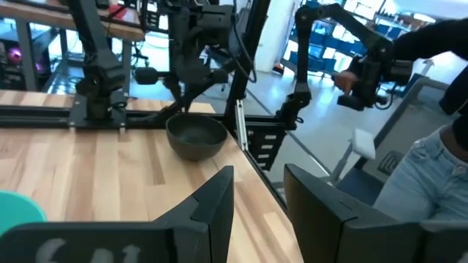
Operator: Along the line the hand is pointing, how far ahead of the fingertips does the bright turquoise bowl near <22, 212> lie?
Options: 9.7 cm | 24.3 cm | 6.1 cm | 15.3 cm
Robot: 9.7 cm
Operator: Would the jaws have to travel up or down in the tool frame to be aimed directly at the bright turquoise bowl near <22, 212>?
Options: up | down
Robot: down
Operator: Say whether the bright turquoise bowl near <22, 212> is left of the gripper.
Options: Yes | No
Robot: Yes
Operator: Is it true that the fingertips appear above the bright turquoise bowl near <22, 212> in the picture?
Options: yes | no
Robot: yes
